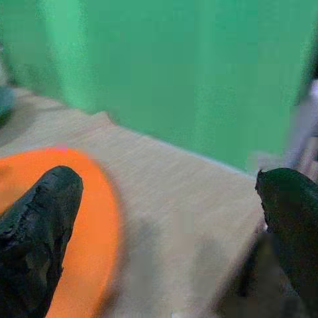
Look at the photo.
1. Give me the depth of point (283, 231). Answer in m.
0.084 m
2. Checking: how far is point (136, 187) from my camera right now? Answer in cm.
25.9 cm
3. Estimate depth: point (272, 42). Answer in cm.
19.6 cm
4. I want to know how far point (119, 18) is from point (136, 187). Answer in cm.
17.7 cm
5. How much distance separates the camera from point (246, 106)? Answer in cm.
23.2 cm
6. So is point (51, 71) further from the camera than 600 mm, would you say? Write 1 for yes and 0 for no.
0
